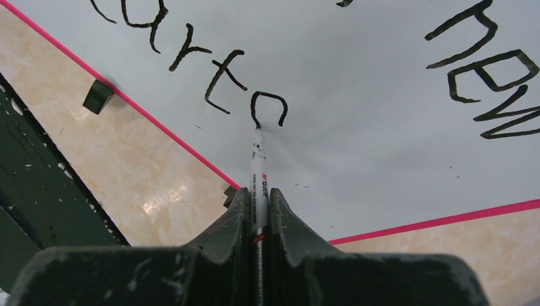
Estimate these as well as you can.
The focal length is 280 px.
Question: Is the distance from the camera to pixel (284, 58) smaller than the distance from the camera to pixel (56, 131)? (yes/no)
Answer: Yes.

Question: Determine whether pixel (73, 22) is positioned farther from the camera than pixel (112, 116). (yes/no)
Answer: No.

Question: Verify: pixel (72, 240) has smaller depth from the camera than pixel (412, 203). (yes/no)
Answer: No.

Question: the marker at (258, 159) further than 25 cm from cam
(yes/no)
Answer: No.

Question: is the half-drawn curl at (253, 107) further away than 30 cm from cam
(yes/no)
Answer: No.

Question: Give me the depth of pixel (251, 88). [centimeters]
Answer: About 16.3 cm from the camera.

